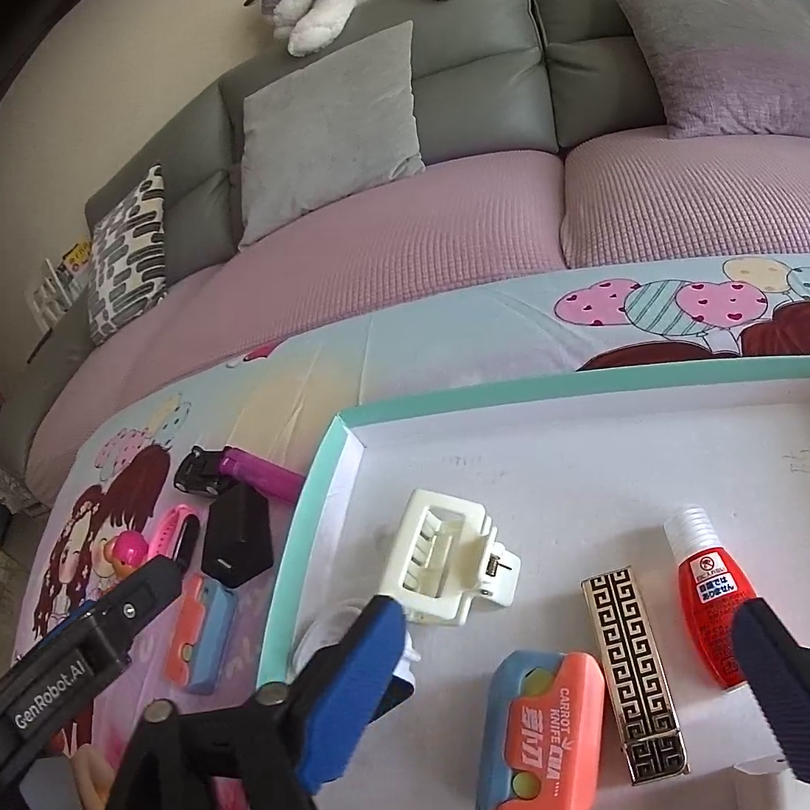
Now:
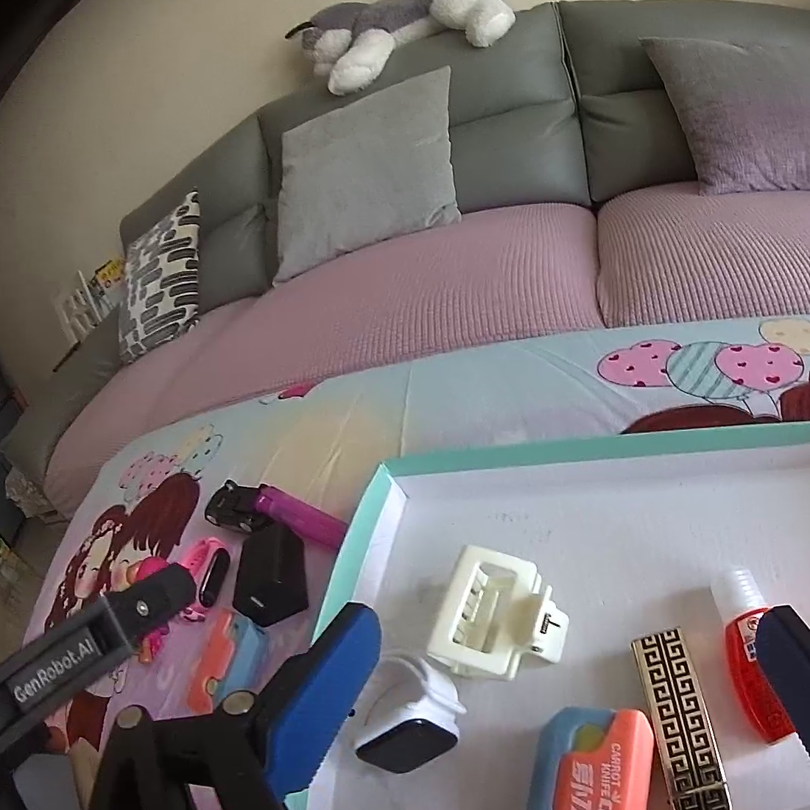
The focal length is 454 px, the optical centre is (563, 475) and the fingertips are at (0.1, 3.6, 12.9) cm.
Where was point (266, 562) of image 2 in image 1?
[231, 522]
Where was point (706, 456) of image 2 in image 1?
[662, 393]
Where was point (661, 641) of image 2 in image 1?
[611, 581]
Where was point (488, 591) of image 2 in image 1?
[441, 536]
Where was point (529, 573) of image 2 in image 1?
[478, 515]
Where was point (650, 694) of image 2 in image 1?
[600, 637]
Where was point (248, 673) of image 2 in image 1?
[219, 635]
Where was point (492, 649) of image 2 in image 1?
[442, 594]
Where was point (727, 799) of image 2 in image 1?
[682, 747]
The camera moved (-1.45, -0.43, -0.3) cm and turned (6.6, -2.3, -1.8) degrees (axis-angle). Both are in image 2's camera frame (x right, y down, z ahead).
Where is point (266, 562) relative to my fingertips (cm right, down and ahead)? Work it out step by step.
Match in image 1: (231, 522)
Lens distortion: too large to triangulate
Depth by eye ≈ 21.5 cm
Right of the camera ≈ -17.0 cm
Down from the camera ≈ 5.0 cm
From the fingertips = (right, down, depth) - fingertips = (-17.0, 5.0, 21.5) - (0.1, 3.6, 12.9) = (-17.1, 1.4, 8.6) cm
If I closed now, would that point be between the fingertips? no
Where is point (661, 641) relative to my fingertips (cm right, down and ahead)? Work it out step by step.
Match in image 1: (611, 581)
Lens distortion: too large to triangulate
Depth by eye ≈ 16.3 cm
Right of the camera ≈ 3.7 cm
Down from the camera ≈ 6.3 cm
From the fingertips = (right, down, depth) - fingertips = (3.7, 6.3, 16.3) - (0.1, 3.6, 12.9) = (3.6, 2.7, 3.4) cm
If I closed now, would that point be between the fingertips? no
